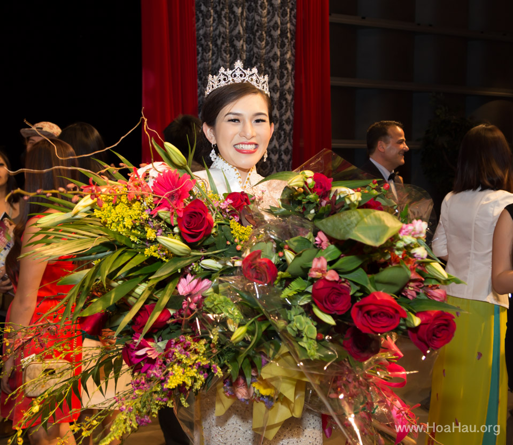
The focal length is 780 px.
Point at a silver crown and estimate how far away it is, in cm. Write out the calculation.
Pixel: (237, 78)
Opposite edges: (208, 79), (267, 78)
Size in the image = √((267 - 208)² + (79 - 78)²) = 59 px
Actual size ≈ 14.5 cm
Depth = focal length × actual size / size in the image = 780 × 14.5 / 59 = 191.7 cm
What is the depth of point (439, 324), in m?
1.293
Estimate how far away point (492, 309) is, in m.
2.432
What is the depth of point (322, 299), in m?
1.262
